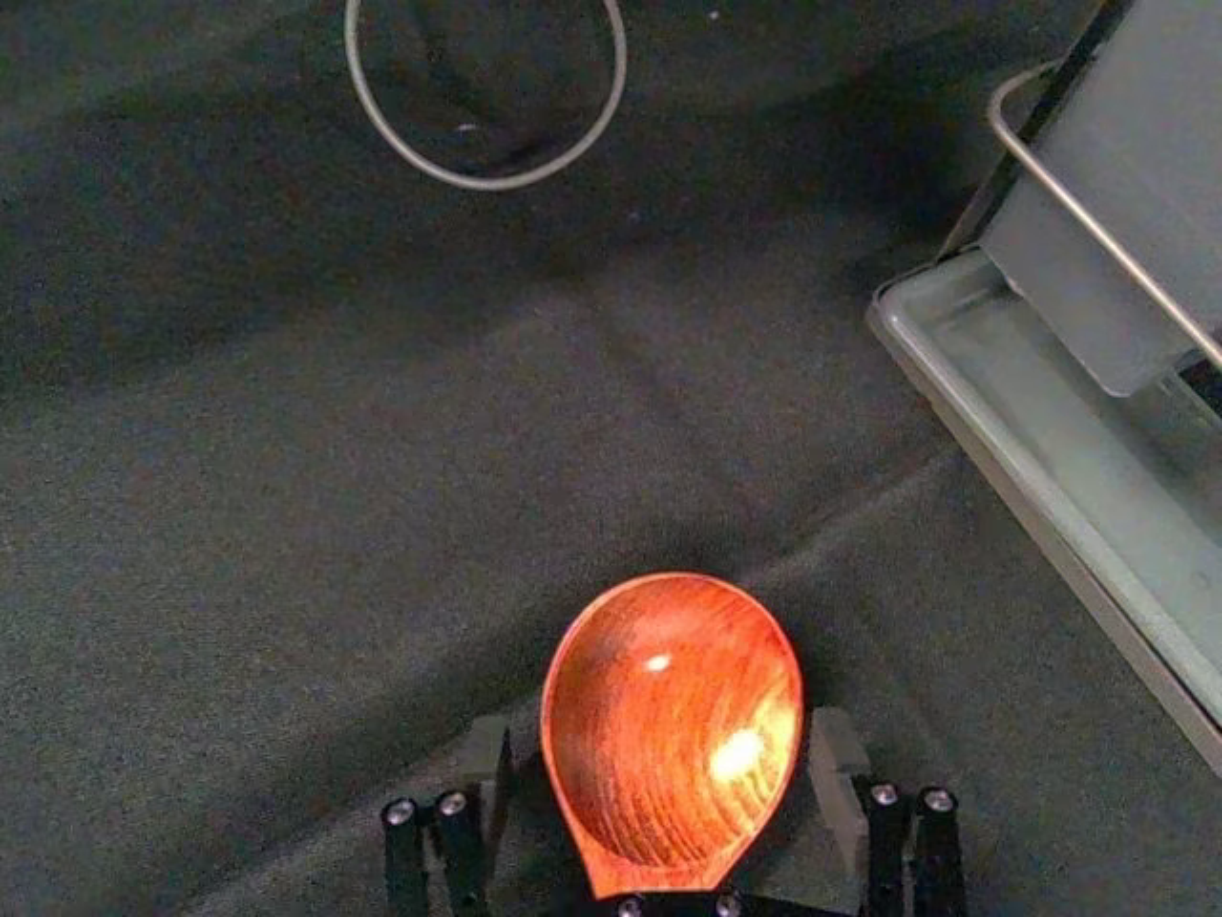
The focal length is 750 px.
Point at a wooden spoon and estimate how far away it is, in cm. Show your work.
Pixel: (673, 692)
Edge pixels: (542, 744), (801, 721)
Size in pixels = sqrt((801 - 542)^2 + (744 - 721)^2) = 260 px
Real size ≈ 6.1 cm
Depth = focal length * real size / size in pixels = 750 * 6.1 / 260 = 17.6 cm
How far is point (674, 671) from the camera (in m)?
0.19
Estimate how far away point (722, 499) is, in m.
0.22
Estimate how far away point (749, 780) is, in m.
0.18
